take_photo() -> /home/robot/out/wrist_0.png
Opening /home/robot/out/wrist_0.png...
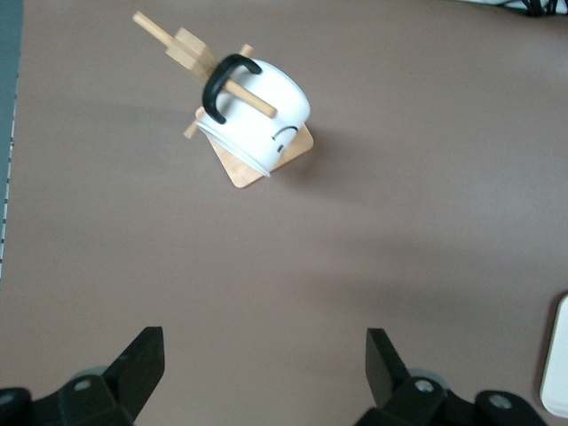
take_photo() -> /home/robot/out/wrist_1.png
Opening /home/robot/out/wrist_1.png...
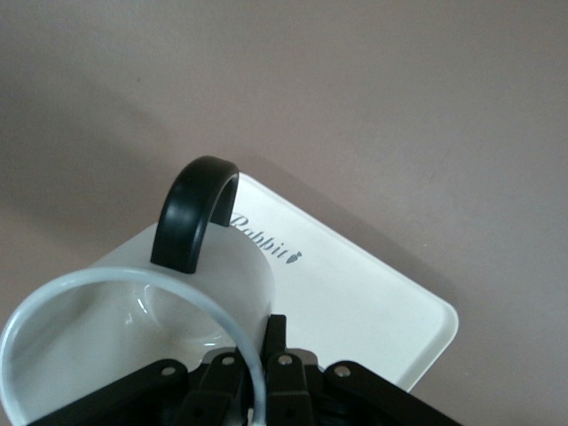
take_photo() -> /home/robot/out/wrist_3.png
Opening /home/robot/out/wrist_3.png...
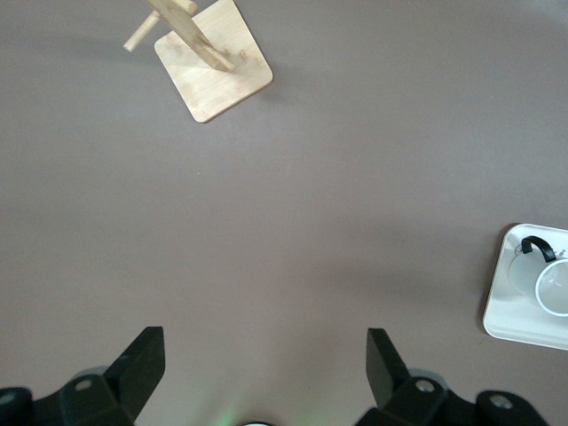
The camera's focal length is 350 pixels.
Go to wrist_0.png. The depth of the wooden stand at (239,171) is 614mm.
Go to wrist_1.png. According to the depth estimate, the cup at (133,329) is 178mm from the camera.
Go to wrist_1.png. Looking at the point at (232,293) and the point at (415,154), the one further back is the point at (415,154).
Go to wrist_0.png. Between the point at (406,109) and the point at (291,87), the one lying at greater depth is the point at (406,109).
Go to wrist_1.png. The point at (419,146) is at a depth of 315mm.
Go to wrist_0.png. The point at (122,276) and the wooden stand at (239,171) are 304mm apart.
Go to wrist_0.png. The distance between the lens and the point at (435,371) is 613mm.
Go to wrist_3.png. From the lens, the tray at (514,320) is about 640mm away.
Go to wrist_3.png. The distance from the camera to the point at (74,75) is 629mm.
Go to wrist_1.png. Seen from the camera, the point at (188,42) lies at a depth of 275mm.
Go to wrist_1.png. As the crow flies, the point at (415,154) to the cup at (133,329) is 269mm.
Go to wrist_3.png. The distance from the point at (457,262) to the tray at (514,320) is 156mm.
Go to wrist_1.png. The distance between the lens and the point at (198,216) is 111mm.
